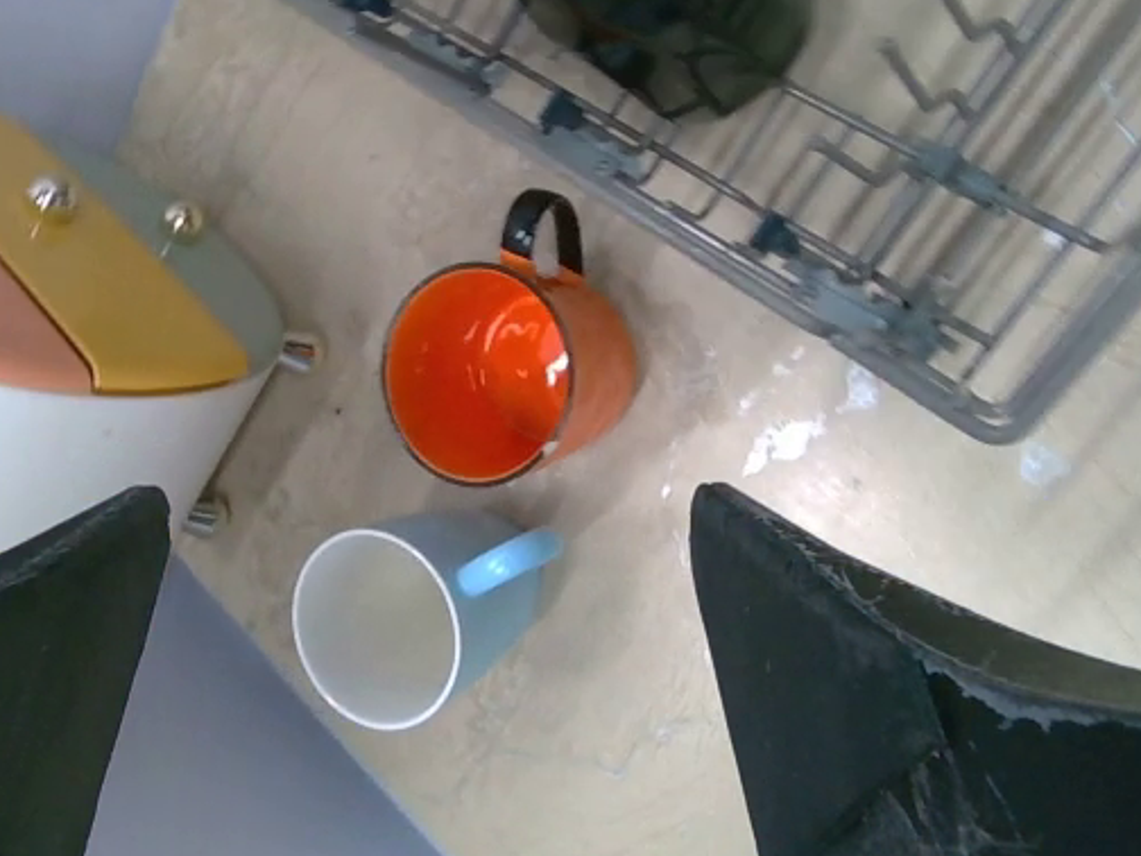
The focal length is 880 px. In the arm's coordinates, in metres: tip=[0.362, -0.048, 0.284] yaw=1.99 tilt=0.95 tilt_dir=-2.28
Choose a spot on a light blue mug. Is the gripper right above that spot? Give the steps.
Light blue mug: at (406, 601)
Going straight down, the gripper lands at: (769, 415)
Error right in the image ≈ -0.145 m
Error up in the image ≈ -0.087 m
Image right, in the arm's axes = (cos(yaw), sin(yaw)) = (cos(1.99), sin(1.99)) = (-0.407, 0.913)
Image up, in the arm's axes = (-sin(yaw), cos(yaw)) = (-0.913, -0.407)
Move = error right × image right + error up × image up = -0.145 × (-0.407, 0.913) + (-0.087) × (-0.913, -0.407) = (0.138, -0.097) m
New position = tip + move = (0.362, -0.048) + (0.138, -0.097) = (0.500, -0.145) m
Length of the move = √(0.138² + (-0.097)²) = 0.169 m
Lined up (within 0.02 m)? 0.169 ≥ 0.02, so no
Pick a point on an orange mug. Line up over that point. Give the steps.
Orange mug: at (505, 356)
Going straight down, the gripper lands at: (769, 415)
Error right in the image ≈ -0.124 m
Error up in the image ≈ 0.024 m
Image right, in the arm's axes = (cos(yaw), sin(yaw)) = (cos(1.99), sin(1.99)) = (-0.407, 0.913)
Image up, in the arm's axes = (-sin(yaw), cos(yaw)) = (-0.913, -0.407)
Move = error right × image right + error up × image up = -0.124 × (-0.407, 0.913) + 0.024 × (-0.913, -0.407) = (0.029, -0.123) m
New position = tip + move = (0.362, -0.048) + (0.029, -0.123) = (0.391, -0.171) m
Length of the move = √(0.029² + (-0.123)²) = 0.126 m
Lined up before moving (within 0.02 m)? 0.126 ≥ 0.02, so no
